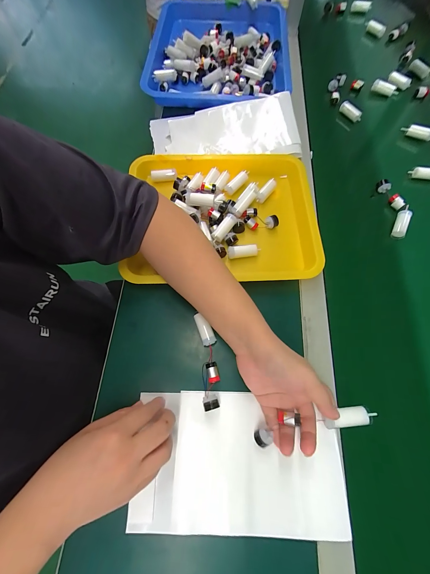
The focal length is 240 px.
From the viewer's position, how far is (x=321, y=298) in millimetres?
392

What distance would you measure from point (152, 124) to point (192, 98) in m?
0.108

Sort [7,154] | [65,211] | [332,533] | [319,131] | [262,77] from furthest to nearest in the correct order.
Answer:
1. [319,131]
2. [262,77]
3. [332,533]
4. [65,211]
5. [7,154]

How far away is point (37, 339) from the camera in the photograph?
0.252 m

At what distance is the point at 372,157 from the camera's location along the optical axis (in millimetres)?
1196

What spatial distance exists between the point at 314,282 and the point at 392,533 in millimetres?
356

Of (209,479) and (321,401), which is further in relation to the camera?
(209,479)

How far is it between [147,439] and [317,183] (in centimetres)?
169.6

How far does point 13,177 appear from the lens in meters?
0.197

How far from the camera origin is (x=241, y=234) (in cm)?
42.6

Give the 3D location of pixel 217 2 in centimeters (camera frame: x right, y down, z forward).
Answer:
(0.8, -87.3, 72.6)

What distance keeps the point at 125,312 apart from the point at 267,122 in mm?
485

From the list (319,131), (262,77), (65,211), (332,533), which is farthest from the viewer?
(319,131)

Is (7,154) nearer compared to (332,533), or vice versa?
(7,154)

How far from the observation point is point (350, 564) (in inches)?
10.11

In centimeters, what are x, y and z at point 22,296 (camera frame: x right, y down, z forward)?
(-19.5, 1.0, 23.9)

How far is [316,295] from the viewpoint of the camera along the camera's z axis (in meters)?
0.393

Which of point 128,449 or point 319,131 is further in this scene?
point 319,131

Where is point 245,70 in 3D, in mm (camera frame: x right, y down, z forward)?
(76, -537, 585)

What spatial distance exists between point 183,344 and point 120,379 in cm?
10.1

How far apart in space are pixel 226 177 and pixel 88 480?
49.0 centimetres

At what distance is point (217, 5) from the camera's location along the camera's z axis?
726 mm

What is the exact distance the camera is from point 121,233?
0.940ft
